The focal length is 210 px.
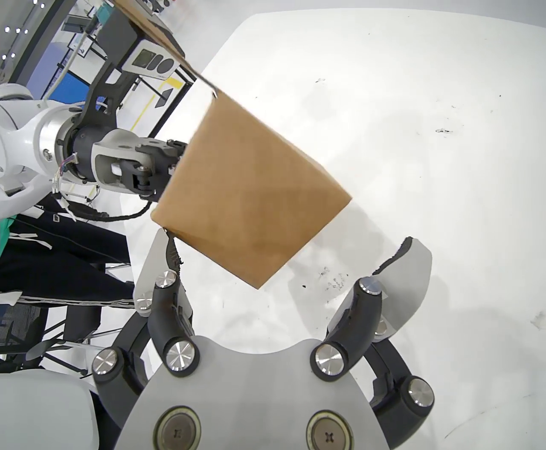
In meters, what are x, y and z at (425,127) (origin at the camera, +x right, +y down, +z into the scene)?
(0.152, -0.084, 0.185)

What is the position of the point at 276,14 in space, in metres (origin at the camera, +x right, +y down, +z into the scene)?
(0.026, -0.423, 0.409)

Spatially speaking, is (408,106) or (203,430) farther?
(408,106)

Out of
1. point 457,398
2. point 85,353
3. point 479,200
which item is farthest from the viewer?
point 85,353

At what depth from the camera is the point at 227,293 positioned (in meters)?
0.251

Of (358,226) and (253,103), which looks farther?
(253,103)

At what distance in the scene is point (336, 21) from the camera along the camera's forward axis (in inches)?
11.78

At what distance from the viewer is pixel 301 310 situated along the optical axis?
0.640 feet

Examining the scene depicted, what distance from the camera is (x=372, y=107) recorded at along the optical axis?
22.3 cm

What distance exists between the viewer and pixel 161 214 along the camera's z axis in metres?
0.118

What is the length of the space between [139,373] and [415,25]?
39.2cm

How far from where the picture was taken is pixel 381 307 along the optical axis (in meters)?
0.072

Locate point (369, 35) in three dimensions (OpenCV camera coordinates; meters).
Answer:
(0.140, -0.241, 0.256)

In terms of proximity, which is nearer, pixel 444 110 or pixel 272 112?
pixel 444 110

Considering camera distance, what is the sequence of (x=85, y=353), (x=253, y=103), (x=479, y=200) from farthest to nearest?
(x=85, y=353) → (x=253, y=103) → (x=479, y=200)

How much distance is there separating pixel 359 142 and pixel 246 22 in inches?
19.24

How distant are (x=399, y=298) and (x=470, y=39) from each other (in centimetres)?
28.9

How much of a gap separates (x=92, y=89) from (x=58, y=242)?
0.836 metres

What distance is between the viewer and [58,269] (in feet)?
2.289

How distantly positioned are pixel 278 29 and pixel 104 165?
421 mm

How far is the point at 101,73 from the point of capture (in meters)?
0.166

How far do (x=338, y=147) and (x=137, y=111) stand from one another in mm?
3189

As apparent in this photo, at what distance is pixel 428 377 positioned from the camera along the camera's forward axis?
130 millimetres
